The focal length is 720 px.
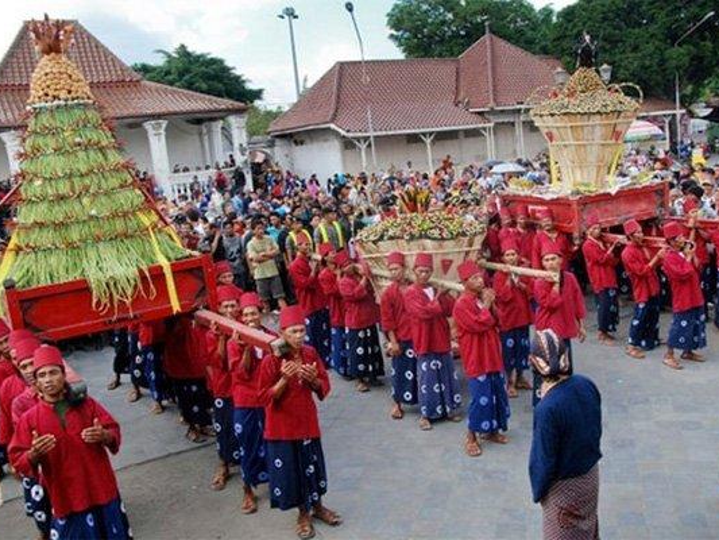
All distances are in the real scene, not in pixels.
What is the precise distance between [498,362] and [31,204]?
4.11 metres

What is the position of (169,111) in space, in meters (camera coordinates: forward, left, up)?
(22.34, 5.88, 4.90)

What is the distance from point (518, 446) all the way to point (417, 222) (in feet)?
9.20

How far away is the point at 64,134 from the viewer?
5.32 m

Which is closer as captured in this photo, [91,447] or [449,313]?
[91,447]

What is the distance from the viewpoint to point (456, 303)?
6673 millimetres

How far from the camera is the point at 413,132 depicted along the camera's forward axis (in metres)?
27.3

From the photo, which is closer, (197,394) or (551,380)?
(551,380)

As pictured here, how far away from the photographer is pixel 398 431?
7367 millimetres

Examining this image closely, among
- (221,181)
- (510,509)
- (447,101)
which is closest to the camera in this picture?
(510,509)

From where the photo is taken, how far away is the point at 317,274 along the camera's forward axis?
9.25 meters

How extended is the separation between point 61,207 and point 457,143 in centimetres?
2549

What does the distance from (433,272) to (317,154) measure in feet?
71.2

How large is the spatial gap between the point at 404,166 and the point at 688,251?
20218mm

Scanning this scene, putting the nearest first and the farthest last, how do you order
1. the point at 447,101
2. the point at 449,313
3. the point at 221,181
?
1. the point at 449,313
2. the point at 221,181
3. the point at 447,101

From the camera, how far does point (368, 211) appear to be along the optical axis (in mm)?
14827

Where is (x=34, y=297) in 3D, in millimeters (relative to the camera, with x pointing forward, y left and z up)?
(5122, 2300, -196)

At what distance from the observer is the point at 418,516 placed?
5.62m

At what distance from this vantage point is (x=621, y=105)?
985 centimetres

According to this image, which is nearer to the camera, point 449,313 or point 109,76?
point 449,313

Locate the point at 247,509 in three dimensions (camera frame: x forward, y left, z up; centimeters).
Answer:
(604, 94, -201)

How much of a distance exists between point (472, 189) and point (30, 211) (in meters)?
11.3

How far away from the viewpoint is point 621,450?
20.8 ft
